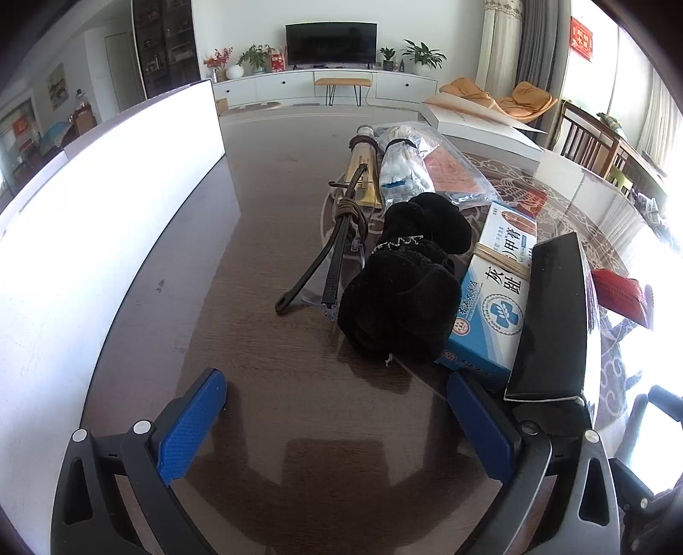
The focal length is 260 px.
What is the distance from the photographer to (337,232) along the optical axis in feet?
0.41

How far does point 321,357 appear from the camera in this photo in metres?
0.11

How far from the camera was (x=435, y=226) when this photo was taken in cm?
11.3

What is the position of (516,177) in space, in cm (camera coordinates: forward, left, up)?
(22.3, -20.7, 13.3)

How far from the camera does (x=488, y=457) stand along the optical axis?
0.199 ft

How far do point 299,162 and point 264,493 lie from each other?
0.24 metres

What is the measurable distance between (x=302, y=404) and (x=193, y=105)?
22.6 cm

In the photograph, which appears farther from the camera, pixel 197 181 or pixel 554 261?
pixel 197 181

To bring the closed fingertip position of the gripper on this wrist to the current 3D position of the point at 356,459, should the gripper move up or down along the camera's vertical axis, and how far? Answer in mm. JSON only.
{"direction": "down", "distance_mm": 29}

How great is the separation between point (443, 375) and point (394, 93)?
8.830 feet

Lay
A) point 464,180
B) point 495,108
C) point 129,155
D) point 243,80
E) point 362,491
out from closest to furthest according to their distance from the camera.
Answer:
point 362,491 < point 129,155 < point 464,180 < point 495,108 < point 243,80

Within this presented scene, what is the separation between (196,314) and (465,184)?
21.5 cm

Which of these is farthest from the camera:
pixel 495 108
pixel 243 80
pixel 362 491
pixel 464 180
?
pixel 243 80

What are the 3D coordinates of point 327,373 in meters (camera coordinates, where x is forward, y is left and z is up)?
(0.108, 0.003, -0.033)

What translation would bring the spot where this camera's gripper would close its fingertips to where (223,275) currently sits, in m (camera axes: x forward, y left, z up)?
(0.010, 0.063, 0.046)

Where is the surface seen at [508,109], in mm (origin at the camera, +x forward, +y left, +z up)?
(1253, -1300, 1386)

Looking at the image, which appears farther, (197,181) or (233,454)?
(197,181)

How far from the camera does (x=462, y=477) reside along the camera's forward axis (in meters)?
0.08

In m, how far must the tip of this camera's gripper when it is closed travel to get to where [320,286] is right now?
0.04

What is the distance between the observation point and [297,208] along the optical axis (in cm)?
17.4

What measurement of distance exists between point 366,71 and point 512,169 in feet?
7.95

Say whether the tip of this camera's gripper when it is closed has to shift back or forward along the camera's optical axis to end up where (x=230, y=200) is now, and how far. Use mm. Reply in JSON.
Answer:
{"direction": "forward", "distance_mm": 53}

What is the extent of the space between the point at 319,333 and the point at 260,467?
6.5 centimetres

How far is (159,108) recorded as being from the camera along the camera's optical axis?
0.364ft

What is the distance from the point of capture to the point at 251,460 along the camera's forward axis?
0.282ft

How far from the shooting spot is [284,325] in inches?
4.80

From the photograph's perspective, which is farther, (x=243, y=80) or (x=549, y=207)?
(x=243, y=80)
